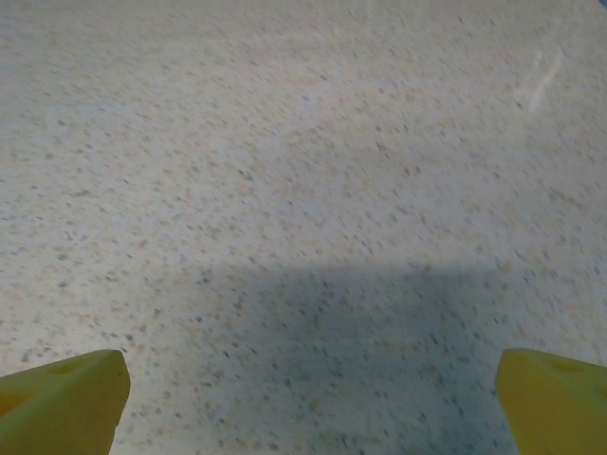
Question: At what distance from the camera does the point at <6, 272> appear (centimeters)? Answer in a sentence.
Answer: In camera coordinates, the point at <6, 272> has a depth of 19.5 centimeters.

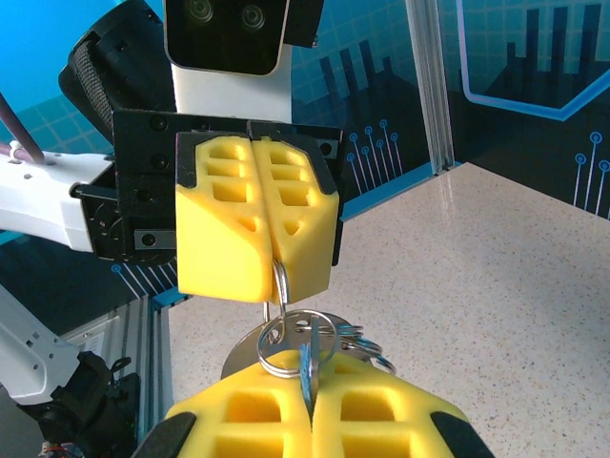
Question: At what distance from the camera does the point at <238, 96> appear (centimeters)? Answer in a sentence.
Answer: In camera coordinates, the point at <238, 96> has a depth of 16.3 centimeters.

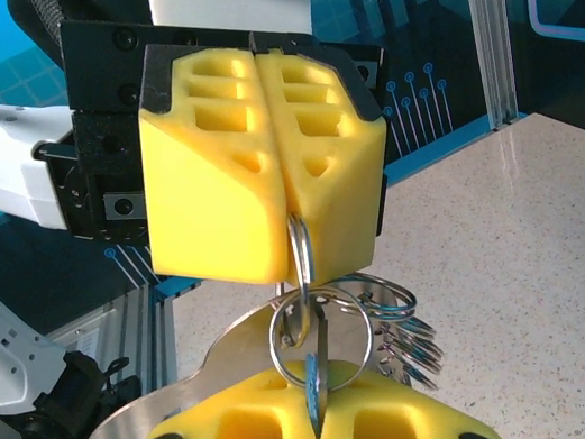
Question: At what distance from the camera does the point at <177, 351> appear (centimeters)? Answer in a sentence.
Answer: In camera coordinates, the point at <177, 351> has a depth of 62.6 centimeters.

